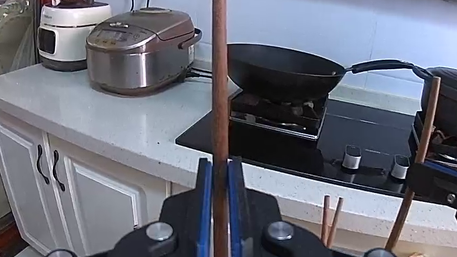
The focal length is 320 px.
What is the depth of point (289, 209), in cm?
49.4
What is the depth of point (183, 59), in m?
0.943
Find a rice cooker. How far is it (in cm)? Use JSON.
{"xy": [141, 50], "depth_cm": 80.7}
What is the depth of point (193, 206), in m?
0.094
